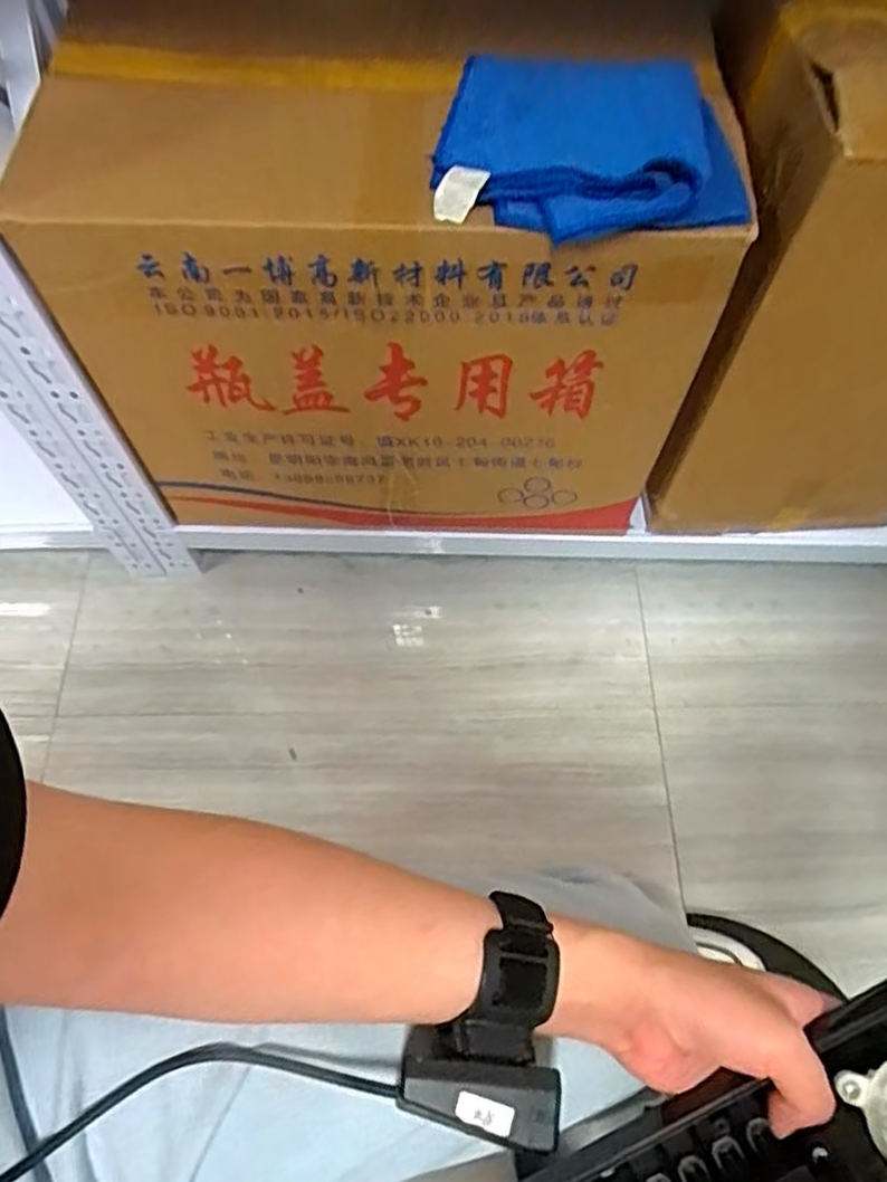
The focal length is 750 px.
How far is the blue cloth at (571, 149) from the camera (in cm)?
56.4
